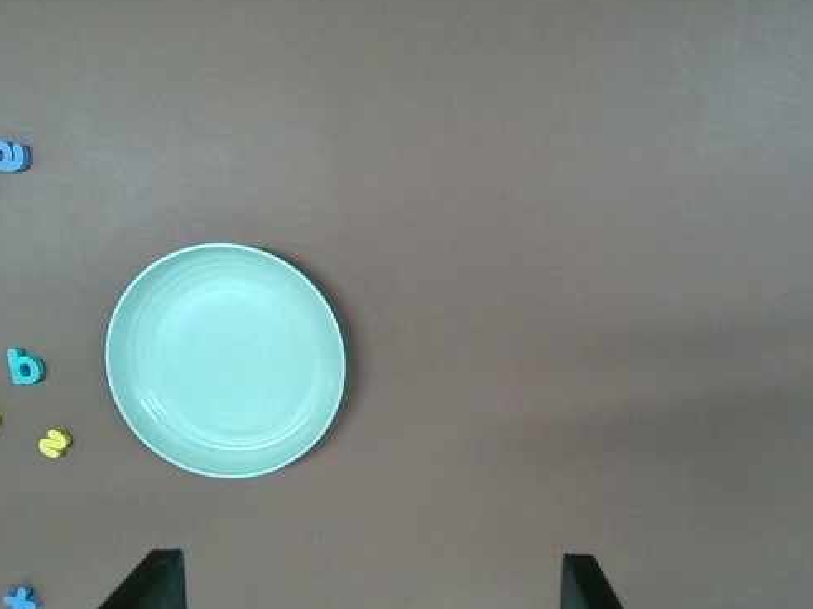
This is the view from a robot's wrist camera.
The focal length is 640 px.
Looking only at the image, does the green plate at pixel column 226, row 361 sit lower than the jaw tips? No.
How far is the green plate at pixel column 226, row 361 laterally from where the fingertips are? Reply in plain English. Centering the tool tip on the green plate at pixel column 226, row 361 calls for a sideways translation of 0.153 m to the left.
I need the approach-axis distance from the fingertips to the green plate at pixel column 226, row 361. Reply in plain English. The forward offset of the green plate at pixel column 226, row 361 from the gripper's fingertips along the approach axis is 0.387 m.
